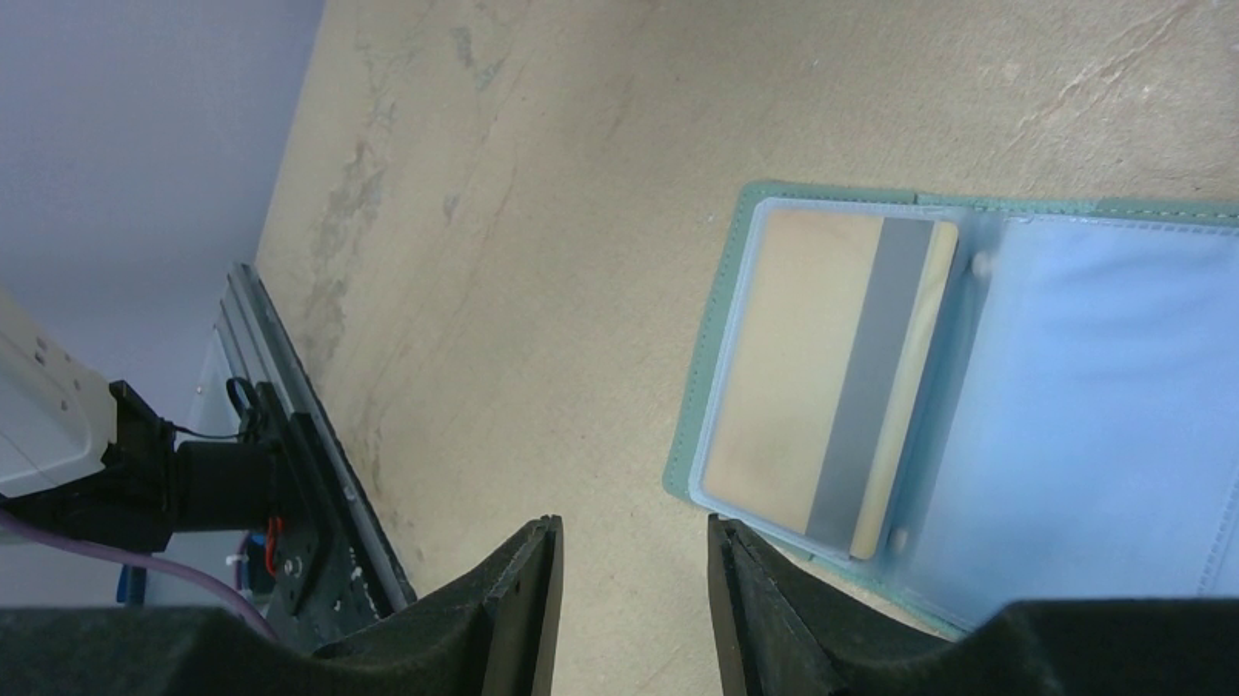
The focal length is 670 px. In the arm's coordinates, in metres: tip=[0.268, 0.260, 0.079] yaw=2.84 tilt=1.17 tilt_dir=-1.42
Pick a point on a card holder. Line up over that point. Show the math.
Card holder: at (1087, 461)
Where the gripper would land: (802, 540)
Gap right in the image ≈ 0.076 m
Gap up in the image ≈ 0.014 m
Image right, in the arm's axes = (cos(yaw), sin(yaw)) = (cos(2.84), sin(2.84)) = (-0.955, 0.297)
Image up, in the arm's axes = (-sin(yaw), cos(yaw)) = (-0.297, -0.955)
Move = gap right × image right + gap up × image up = 0.076 × (-0.955, 0.297) + 0.014 × (-0.297, -0.955) = (-0.077, 0.009) m
Target = tip + move = (0.268, 0.260) + (-0.077, 0.009) = (0.191, 0.269) m
Length of the move = √((-0.077)² + 0.009²) = 0.078 m
Already lined up (within 0.02 m)? 0.078 ≥ 0.02, so no
